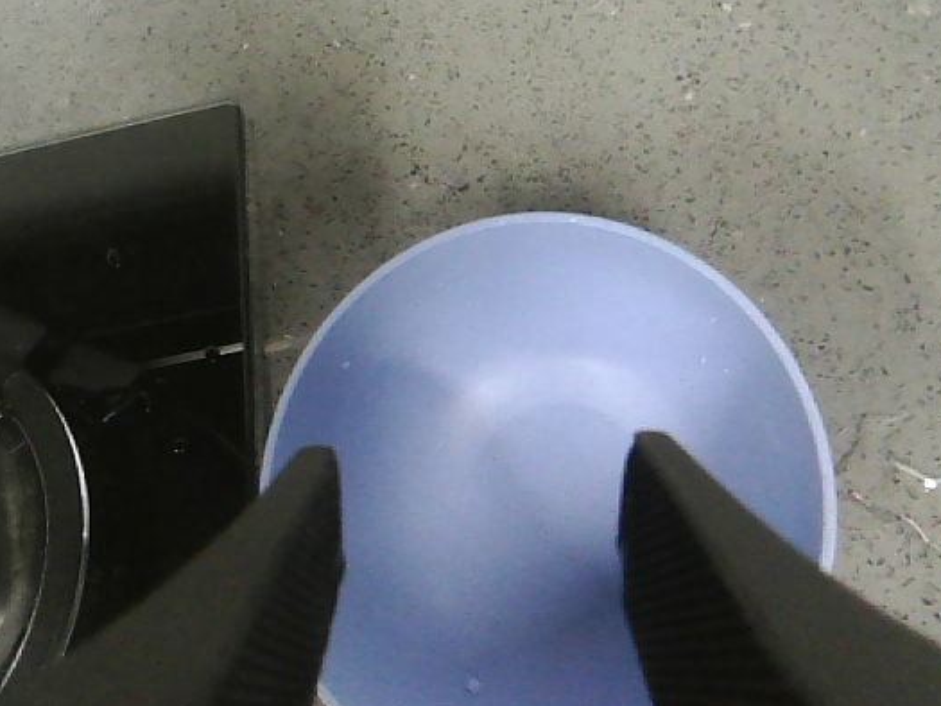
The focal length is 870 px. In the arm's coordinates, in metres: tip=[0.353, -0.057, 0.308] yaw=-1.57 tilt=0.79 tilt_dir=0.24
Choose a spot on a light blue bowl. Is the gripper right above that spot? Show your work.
Light blue bowl: pixel (481, 386)
Going straight down, the gripper lands at: (623, 576)
Gap right in the picture ≈ -0.043 m
Gap up in the picture ≈ 0.063 m
Picture right, in the arm's axes = (cos(yaw), sin(yaw)) = (cos(-1.57), sin(-1.57)) = (0.001, -1.000)
Picture up, in the arm's axes = (-sin(yaw), cos(yaw)) = (1.000, 0.001)
Move = gap right × picture right + gap up × picture up = -0.043 × (0.001, -1.000) + 0.063 × (1.000, 0.001) = (0.063, 0.043) m
Goal = tip + move = (0.353, -0.057) + (0.063, 0.043) = (0.416, -0.014) m
Distance to move = √(0.063² + 0.043²) = 0.076 m
Lined up (within 0.02 m)? 0.076 ≥ 0.02, so no
